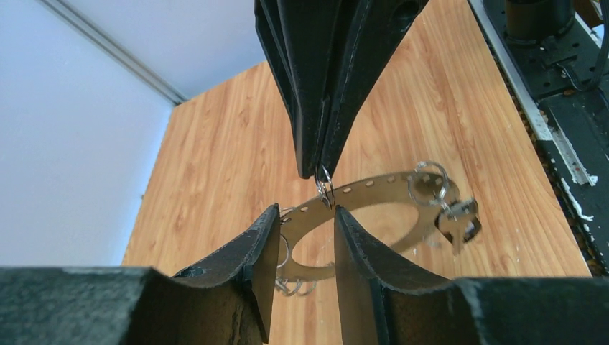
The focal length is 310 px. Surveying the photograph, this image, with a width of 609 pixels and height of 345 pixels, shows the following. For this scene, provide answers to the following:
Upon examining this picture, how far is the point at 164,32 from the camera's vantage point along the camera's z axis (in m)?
0.722

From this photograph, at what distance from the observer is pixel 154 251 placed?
1.883ft

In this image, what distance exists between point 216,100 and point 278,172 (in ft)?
1.080

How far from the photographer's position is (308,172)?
139 millimetres

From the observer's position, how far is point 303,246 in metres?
0.409

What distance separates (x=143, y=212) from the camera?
661 millimetres

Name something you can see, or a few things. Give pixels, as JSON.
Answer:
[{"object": "keyring", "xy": [373, 188]}]

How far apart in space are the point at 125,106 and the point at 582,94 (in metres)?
0.845

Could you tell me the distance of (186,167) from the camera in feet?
2.143

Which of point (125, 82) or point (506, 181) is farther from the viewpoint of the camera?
point (125, 82)

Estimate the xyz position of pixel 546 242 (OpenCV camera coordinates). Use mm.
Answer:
(213, 60, 277)

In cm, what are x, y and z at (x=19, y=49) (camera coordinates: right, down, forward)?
(-55.0, -23.7, 58.1)

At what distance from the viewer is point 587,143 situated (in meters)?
0.297

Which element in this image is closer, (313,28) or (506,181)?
(313,28)

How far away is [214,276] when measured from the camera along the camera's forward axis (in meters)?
0.069

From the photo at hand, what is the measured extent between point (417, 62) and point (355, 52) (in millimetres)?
408

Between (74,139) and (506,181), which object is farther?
(74,139)

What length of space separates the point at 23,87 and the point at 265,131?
45.7 centimetres
